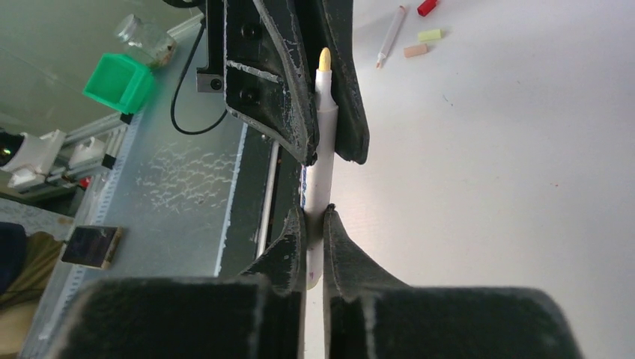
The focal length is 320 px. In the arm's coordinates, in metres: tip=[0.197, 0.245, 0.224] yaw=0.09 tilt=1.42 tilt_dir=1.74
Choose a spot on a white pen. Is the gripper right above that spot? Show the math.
White pen: pixel (318, 172)
Spot straight below the gripper: (417, 291)
Offset right in the image ≈ 0.015 m (as if seen from straight overhead; perspective puts the point's pixel left of the landing spot)
Offset up in the image ≈ 0.004 m
Image right, in the arm's axes = (cos(yaw), sin(yaw)) = (cos(0.09), sin(0.09)) = (0.996, 0.090)
Image up, in the arm's axes = (-sin(yaw), cos(yaw)) = (-0.090, 0.996)
Move = offset right × image right + offset up × image up = 0.015 × (0.996, 0.090) + 0.004 × (-0.090, 0.996) = (0.015, 0.005) m
Goal = tip + move = (0.197, 0.245) + (0.015, 0.005) = (0.212, 0.250) m
Distance to move = √(0.015² + 0.005²) = 0.016 m
Lined up (within 0.02 m)? 0.016 < 0.02, so yes
